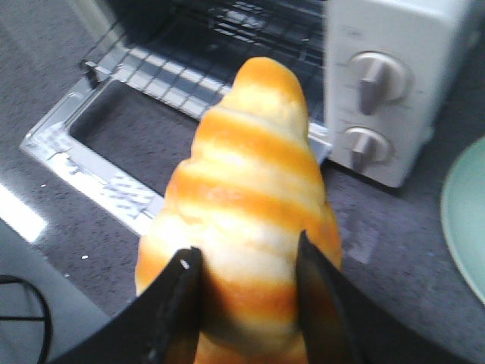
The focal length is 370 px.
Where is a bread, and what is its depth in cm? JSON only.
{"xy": [246, 212], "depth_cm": 11.8}
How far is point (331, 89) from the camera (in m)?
0.26
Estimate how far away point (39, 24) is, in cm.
55.8
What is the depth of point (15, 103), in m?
0.48
